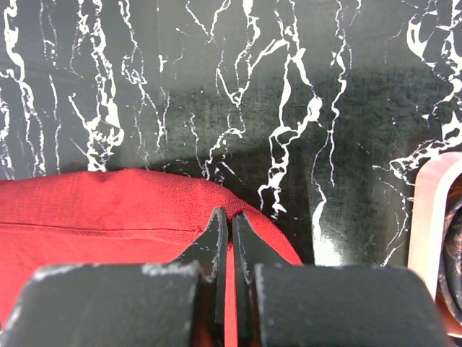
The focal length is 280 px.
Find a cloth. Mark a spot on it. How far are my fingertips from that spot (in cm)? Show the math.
Where the fingertips would meet: at (230, 213), depth ≈ 14.9 cm
Cloth: at (450, 274), depth ≈ 16.5 cm
Ahead = object depth − fingertip depth = 16.5 − 14.9 = 1.6 cm
Right of the fingertips ≈ 12.9 cm
Down from the fingertips ≈ 3.8 cm
Straight-line distance = √(ahead² + right² + down²) = √(1.6² + 12.9² + 3.8²) = 13.5 cm
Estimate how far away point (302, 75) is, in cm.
24.4
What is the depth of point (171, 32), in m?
0.279
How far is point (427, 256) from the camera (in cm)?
16.0
